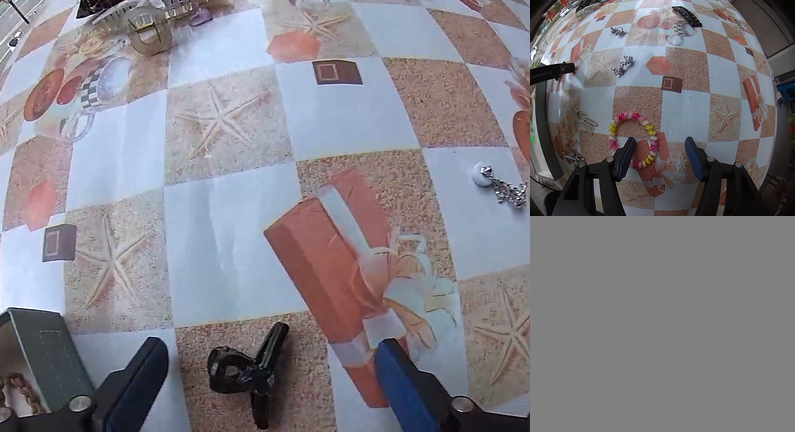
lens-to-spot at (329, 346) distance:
11.3 cm.
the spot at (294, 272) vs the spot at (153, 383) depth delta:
3.2 cm.
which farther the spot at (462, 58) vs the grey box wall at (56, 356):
The spot at (462, 58).
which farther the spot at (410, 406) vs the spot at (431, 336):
The spot at (431, 336).
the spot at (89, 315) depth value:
12.6 cm.
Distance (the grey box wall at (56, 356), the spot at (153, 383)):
5.5 cm.
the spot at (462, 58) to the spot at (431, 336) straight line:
17.9 cm.
